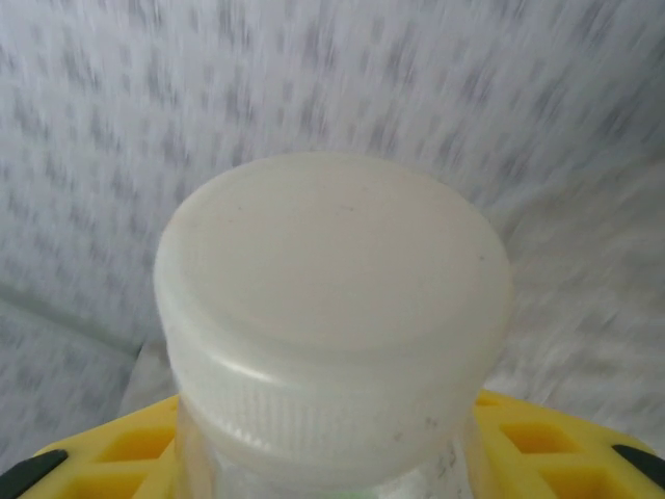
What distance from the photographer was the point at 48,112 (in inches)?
19.06

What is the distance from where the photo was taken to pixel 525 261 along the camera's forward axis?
47.2 centimetres

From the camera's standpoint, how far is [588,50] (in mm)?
403

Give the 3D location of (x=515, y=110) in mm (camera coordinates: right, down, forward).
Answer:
(206, -157, 456)

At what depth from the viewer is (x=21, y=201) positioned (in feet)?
1.98

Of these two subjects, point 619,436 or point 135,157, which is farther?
point 135,157

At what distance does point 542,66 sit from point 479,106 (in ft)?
0.23

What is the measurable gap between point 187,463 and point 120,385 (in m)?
1.00

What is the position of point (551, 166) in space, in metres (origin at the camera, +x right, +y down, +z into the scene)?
(0.276, -0.105, 0.511)

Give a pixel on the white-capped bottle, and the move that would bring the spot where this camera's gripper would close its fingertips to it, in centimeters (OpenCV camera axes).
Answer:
[333,312], offset (-0.1, -2.7, -3.7)

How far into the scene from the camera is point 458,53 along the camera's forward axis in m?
0.41

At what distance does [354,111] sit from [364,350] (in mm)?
449

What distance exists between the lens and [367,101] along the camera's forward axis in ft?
1.50

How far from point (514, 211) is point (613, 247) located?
126 millimetres

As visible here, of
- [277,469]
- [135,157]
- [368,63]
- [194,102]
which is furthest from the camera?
[135,157]

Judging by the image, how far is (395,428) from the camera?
0.05m

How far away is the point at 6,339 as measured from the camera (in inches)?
30.19

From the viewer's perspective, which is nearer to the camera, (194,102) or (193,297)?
(193,297)
